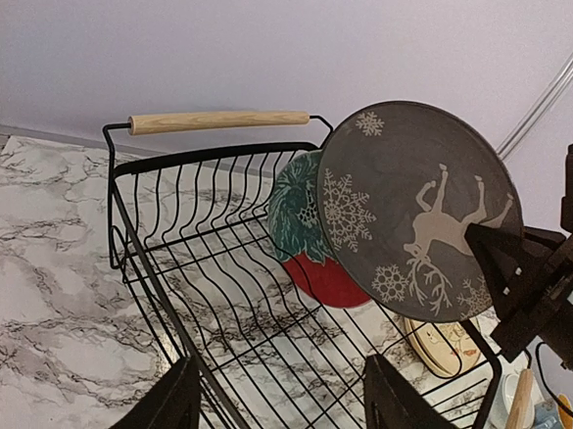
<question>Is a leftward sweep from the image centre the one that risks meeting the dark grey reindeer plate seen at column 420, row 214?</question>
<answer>no</answer>
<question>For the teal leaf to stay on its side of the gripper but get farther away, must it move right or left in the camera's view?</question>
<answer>right</answer>
